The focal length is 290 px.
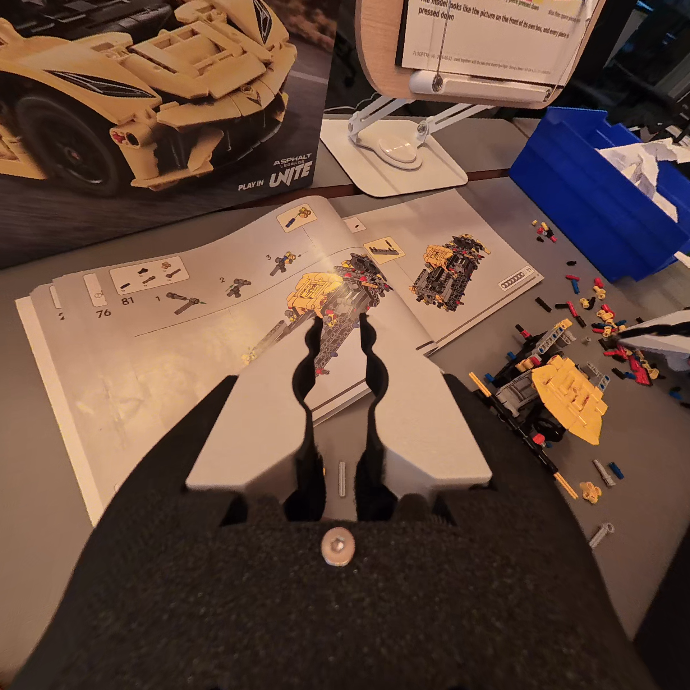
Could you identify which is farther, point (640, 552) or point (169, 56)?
point (640, 552)

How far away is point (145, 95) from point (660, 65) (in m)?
7.307

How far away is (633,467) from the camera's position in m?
0.305

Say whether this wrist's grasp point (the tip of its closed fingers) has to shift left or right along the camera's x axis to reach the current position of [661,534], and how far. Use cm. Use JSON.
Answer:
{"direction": "right", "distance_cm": 30.2}

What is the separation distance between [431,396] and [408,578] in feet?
0.158

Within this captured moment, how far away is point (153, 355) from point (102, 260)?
101 millimetres

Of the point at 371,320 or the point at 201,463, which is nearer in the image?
the point at 201,463

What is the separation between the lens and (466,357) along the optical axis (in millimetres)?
308

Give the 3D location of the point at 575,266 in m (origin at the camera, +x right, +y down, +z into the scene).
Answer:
(0.363, -0.123, 0.456)

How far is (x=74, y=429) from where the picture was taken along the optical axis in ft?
0.610

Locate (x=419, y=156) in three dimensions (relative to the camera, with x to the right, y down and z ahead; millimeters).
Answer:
(117, -296, 456)

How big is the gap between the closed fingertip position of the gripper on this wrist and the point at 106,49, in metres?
0.210

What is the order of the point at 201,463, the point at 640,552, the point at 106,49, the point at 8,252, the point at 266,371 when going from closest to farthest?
the point at 201,463 < the point at 266,371 < the point at 106,49 < the point at 8,252 < the point at 640,552

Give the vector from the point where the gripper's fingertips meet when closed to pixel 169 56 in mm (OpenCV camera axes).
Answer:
(-113, -172, 34)

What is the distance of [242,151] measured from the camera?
0.266 meters

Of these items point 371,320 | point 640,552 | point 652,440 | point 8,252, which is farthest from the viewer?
point 652,440

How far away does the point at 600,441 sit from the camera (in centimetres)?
30.8

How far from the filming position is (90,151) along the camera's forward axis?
0.197m

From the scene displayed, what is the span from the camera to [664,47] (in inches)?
159.38

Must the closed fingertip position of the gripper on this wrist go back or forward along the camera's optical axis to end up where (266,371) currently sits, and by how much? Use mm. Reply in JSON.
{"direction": "back", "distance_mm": 57}

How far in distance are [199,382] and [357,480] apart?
0.141m

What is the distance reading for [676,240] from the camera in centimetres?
38.1

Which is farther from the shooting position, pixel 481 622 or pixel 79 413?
pixel 79 413

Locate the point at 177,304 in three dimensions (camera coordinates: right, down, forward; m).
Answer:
(-0.140, -0.034, 0.242)

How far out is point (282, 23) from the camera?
0.214m

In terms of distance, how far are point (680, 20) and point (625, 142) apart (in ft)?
21.518

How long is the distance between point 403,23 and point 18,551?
17.61 inches
